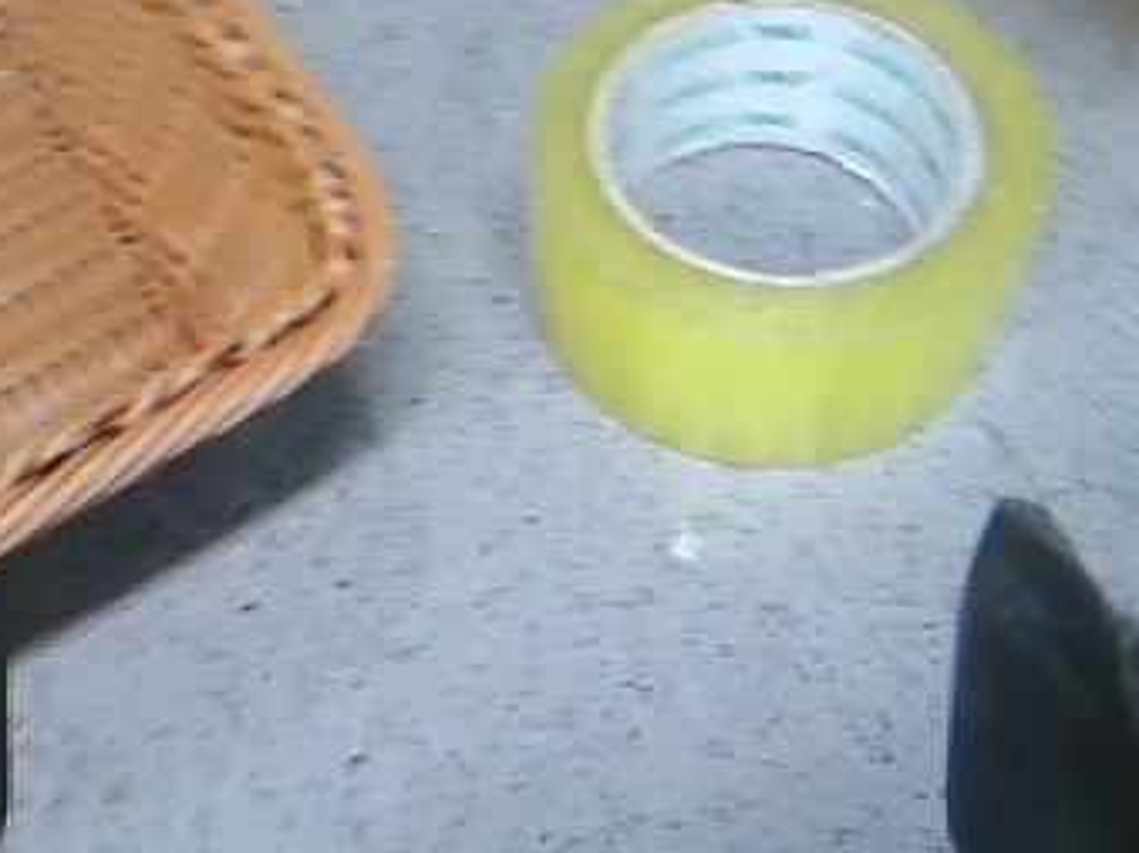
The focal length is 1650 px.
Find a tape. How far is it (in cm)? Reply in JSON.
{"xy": [850, 65], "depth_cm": 37.7}
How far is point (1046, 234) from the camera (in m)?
0.390
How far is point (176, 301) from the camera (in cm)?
36.8
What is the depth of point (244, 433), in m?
0.362
